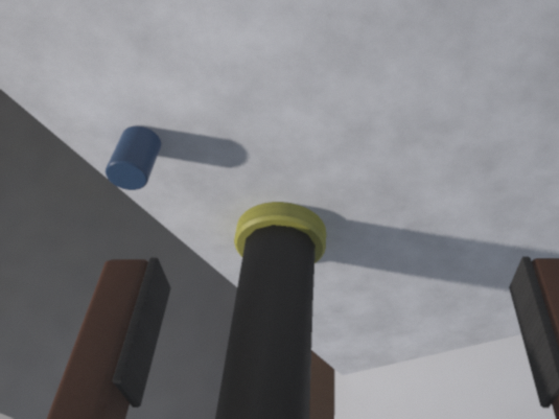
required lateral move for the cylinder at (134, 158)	Left.
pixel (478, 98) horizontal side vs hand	Right.
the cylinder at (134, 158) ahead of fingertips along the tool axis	0.217 m.
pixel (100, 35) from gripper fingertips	0.321 m.
